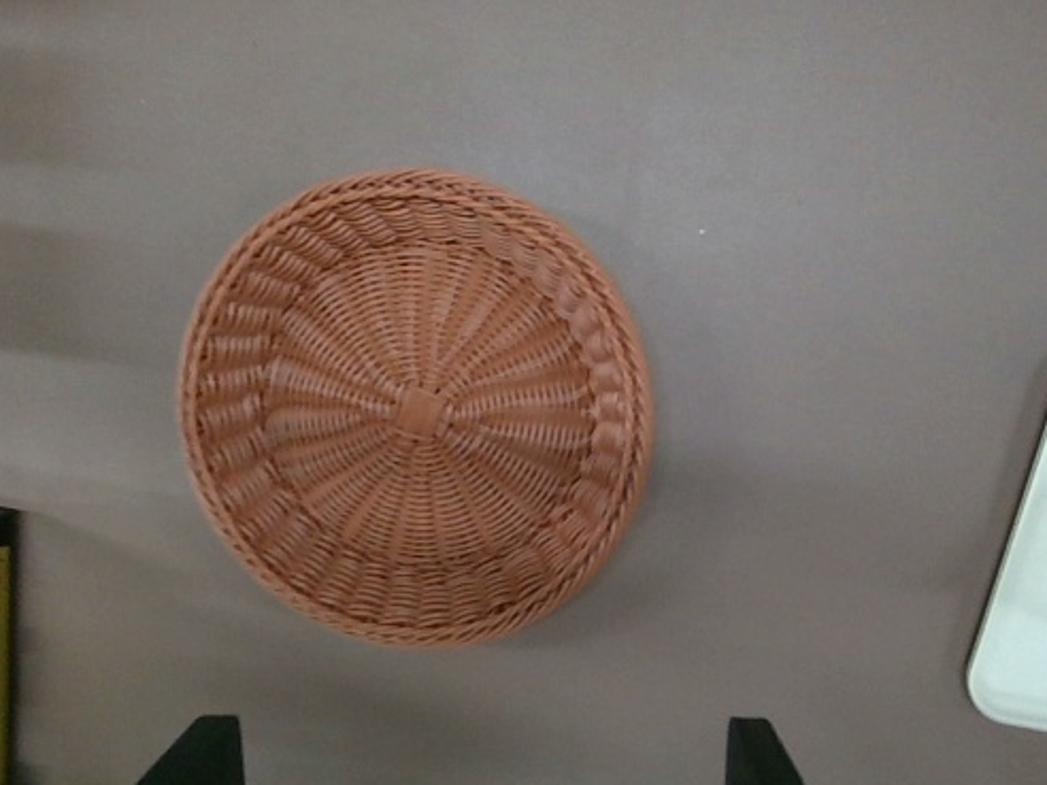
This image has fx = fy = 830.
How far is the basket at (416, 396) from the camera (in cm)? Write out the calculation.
Physical size ~ 29.0 cm
Opposite edges: (417, 171), (417, 645)
Apparent size = 645 - 171 = 474 px
Depth = focal length * physical size / apparent size = 830 * 29.0 / 474 = 50.8 cm
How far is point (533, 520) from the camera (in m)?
0.550
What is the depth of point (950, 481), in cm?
54.3
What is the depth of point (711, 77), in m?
0.502
